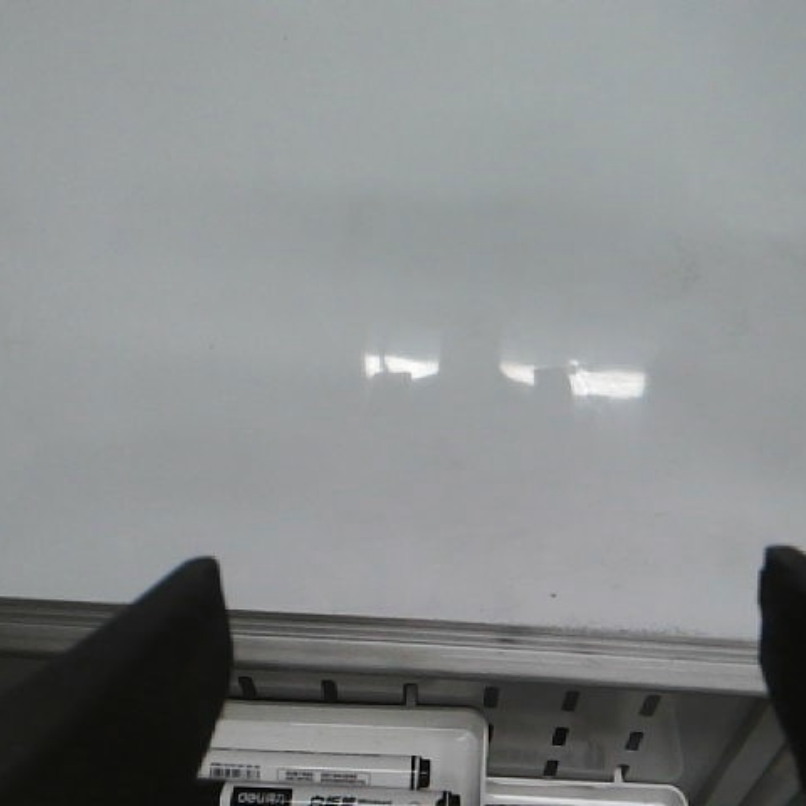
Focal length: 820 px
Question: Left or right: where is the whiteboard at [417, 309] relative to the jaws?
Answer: From what I can see, left.

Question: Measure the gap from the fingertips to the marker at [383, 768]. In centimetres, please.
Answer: That's about 33.4 centimetres.

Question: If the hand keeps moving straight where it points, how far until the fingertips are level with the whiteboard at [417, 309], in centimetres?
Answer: About 17.5 centimetres along the axis.

